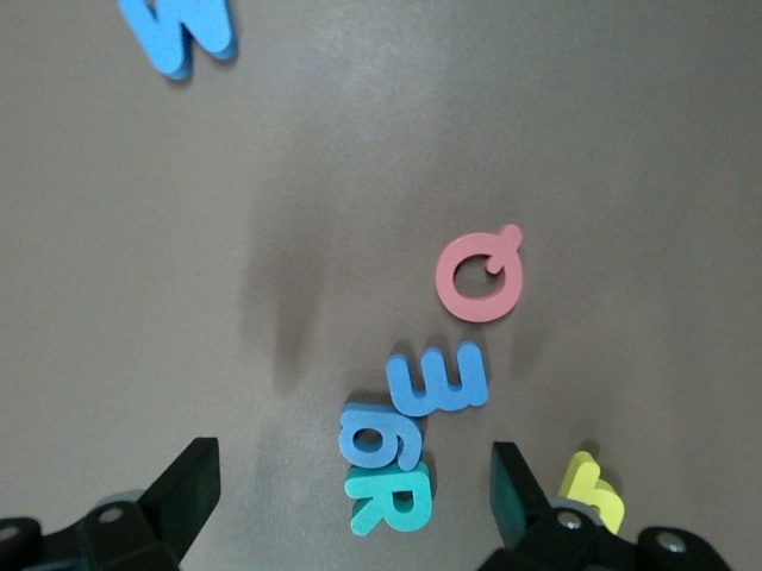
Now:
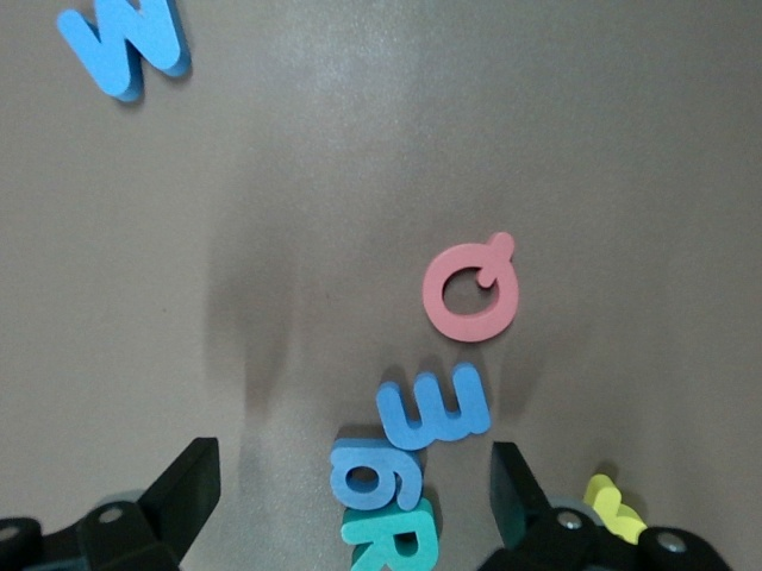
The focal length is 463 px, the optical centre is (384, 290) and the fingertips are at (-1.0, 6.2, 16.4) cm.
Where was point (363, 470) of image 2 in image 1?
[369, 432]
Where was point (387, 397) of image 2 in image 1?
[396, 368]
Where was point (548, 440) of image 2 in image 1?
[538, 418]
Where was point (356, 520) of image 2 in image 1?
[359, 477]
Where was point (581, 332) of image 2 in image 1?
[577, 320]
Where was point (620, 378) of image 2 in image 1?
[609, 365]
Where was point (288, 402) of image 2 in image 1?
[305, 367]
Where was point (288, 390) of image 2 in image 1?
[306, 356]
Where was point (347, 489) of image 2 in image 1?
[353, 448]
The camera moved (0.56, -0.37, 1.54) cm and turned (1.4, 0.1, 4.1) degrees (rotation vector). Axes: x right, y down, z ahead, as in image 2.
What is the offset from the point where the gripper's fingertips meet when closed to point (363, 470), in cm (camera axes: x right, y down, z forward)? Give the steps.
Same point in image 1: (369, 432)
Lens distortion: small
Without the rotation = (369, 432) rotated by (-1.4, -0.1, -4.1) degrees = (379, 445)
Disparity in y = 445 - 470 = -25 px
Pixels from centre = 445 - 290 = 155 px
Depth = (focal length * move down - pixels from centre * move ahead) / disparity = (463 * (-0.37) - 155 * 1.54) / (-25) = (-171.31 - 238.7) / (-25) = -410.01 / (-25) = 16.4 cm
Right of the camera = (x - centre x) * depth / focal length = (363 - 384) * 16.4 / 463 = -0.7 cm
Down from the camera = (y - centre y) * depth / focal length = (470 - 290) * 16.4 / 463 = 6.4 cm
From the fingertips = (right, down, depth) - fingertips = (-0.7, 6.4, 16.4) - (-1.0, 6.2, 16.4) = (0.3, 0.2, 0.0) cm
Between the fingers? yes
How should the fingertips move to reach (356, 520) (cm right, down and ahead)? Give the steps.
Same point in image 1: (359, 477)
Lens distortion: small
Without the rotation = (359, 477) rotated by (-1.4, -0.1, -4.1) degrees = (372, 492)
Disparity in y = 492 - 520 = -28 px
Pixels from centre = 492 - 290 = 202 px
Depth = (focal length * move down - pixels from centre * move ahead) / disparity = (463 * (-0.37) - 202 * 1.54) / (-28) = (-171.31 - 311.08) / (-28) = -482.39 / (-28) = 17.2 cm
Right of the camera = (x - centre x) * depth / focal length = (356 - 384) * 17.2 / 463 = -1.0 cm
Down from the camera = (y - centre y) * depth / focal length = (520 - 290) * 17.2 / 463 = 8.5 cm
From the fingertips = (right, down, depth) - fingertips = (-1.0, 8.5, 17.2) - (-1.0, 6.2, 16.4) = (0.0, 2.3, 0.8) cm
Between the fingers? no
